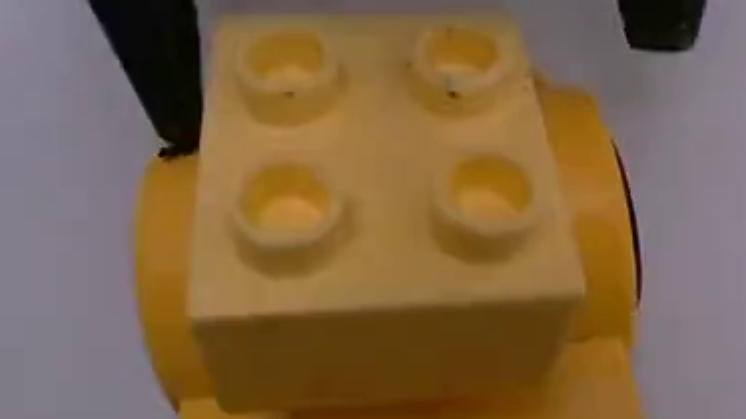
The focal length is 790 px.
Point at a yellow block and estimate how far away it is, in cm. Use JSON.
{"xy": [383, 246], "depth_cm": 6.3}
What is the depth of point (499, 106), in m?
0.073
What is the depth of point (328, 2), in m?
0.146
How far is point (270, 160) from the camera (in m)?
0.065
